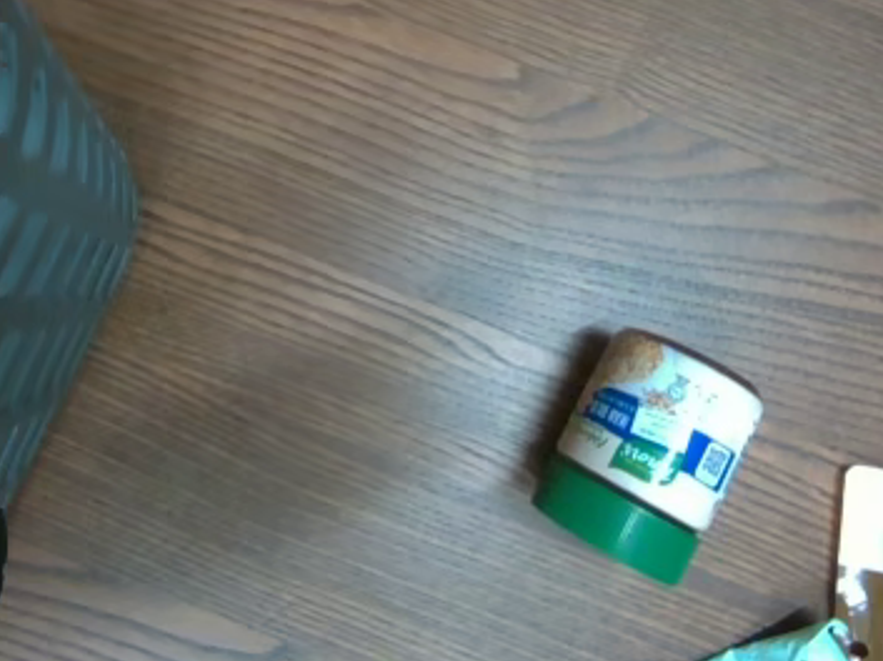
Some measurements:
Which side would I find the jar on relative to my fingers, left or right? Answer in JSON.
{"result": "right"}
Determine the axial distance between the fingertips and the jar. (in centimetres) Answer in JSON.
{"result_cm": 17.7}
